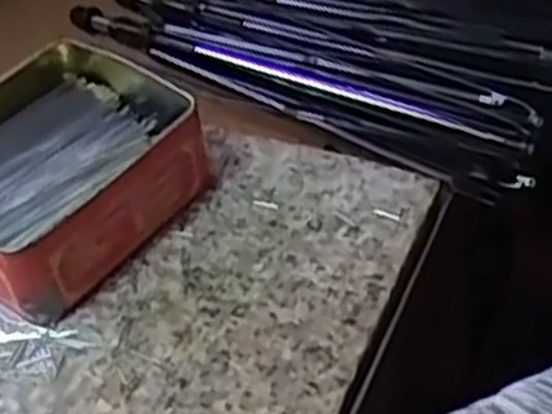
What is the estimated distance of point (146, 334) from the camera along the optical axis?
400 mm

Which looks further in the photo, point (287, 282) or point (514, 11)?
point (514, 11)

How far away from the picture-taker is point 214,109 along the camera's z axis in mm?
542

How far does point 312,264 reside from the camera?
0.420 metres

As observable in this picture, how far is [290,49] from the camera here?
52.1 cm

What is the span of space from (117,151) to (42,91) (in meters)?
0.071

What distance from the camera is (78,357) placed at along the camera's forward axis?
39.3 cm

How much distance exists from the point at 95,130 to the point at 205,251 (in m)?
0.087

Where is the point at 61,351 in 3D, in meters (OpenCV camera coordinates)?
(-0.091, 0.061, 0.397)

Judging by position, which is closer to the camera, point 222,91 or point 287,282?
point 287,282

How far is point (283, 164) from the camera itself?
46.6cm

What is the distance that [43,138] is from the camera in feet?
1.516

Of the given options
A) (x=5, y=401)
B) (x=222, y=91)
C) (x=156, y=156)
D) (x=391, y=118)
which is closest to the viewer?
(x=5, y=401)

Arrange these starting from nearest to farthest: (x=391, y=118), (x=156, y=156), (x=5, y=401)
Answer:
(x=5, y=401), (x=156, y=156), (x=391, y=118)

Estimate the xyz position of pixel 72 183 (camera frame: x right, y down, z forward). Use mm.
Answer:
(-94, -11, 429)

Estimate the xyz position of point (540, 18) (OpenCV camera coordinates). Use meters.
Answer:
(0.142, -0.101, 0.495)

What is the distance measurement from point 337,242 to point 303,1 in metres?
0.193

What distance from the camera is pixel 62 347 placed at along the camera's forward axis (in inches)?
15.65

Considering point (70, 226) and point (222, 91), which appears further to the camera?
point (222, 91)

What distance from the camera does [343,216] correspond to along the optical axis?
0.438 metres

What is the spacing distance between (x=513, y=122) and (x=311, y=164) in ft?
0.330

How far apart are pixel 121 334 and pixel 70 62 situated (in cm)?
15.2

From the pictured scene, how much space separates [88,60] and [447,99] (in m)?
0.181
